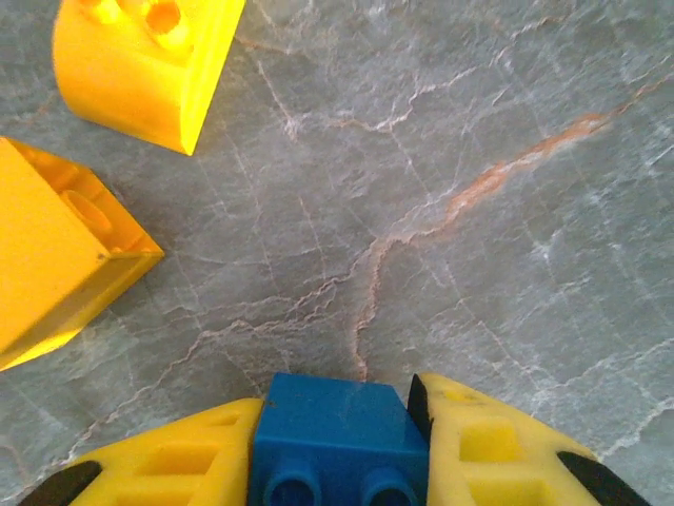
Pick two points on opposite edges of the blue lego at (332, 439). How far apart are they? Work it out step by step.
Physical size ≈ 2.9 cm
Edges: (254, 439), (422, 439)
Size in the image = 422 − 254 = 168 px
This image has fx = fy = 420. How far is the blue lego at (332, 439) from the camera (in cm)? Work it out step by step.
Distance = focal length × physical size / size in the image = 420 × 2.9 / 168 = 7.2 cm
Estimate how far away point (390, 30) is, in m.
0.114
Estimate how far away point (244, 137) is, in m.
0.113
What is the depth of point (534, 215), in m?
0.117
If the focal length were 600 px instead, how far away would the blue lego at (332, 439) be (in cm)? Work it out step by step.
Distance = focal length × physical size / size in the image = 600 × 2.9 / 168 = 10.4 cm
